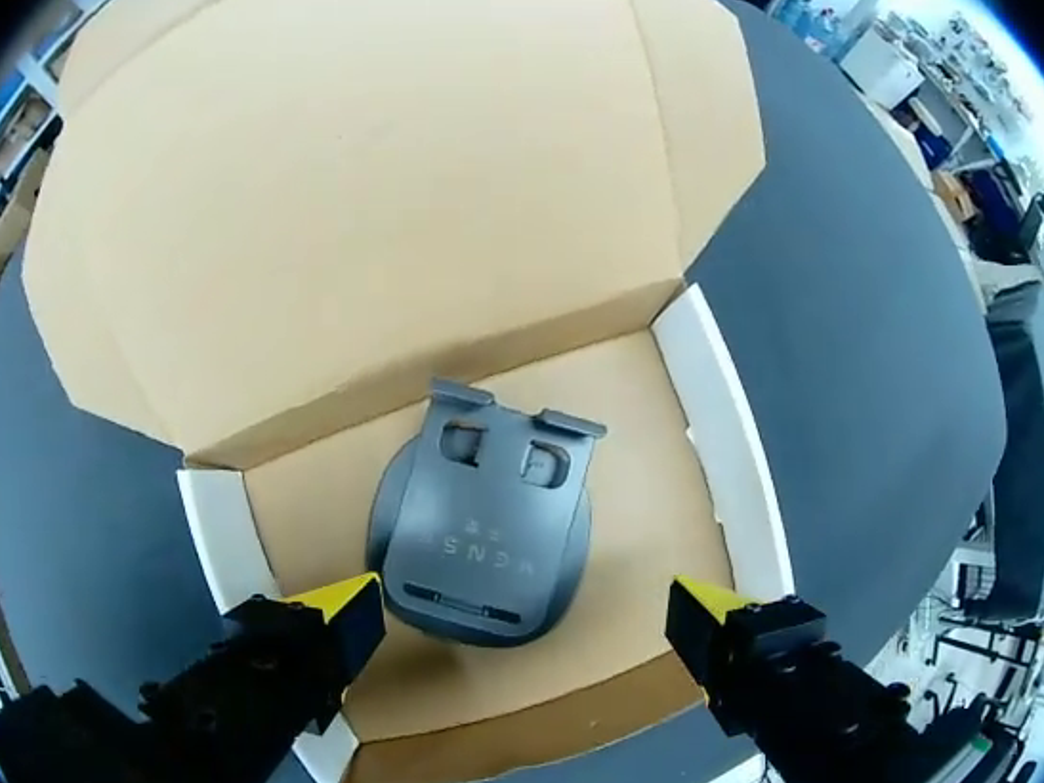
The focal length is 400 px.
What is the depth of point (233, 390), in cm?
10.1
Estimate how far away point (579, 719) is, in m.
0.126
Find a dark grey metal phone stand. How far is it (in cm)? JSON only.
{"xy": [480, 531], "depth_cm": 12.5}
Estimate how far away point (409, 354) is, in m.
0.115
